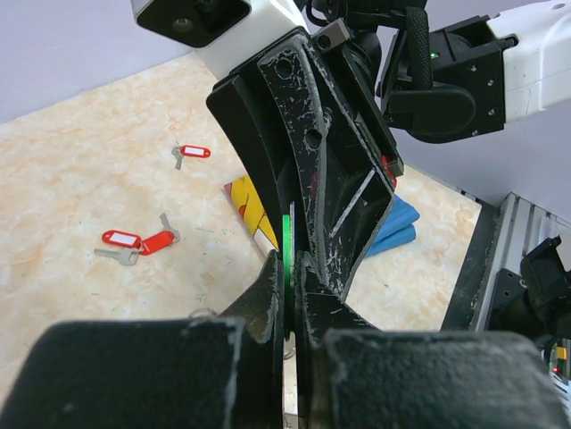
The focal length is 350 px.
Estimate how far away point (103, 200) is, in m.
0.478
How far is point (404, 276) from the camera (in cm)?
49.5
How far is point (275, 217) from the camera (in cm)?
17.2
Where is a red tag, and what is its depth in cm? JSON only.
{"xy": [161, 240], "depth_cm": 44.8}
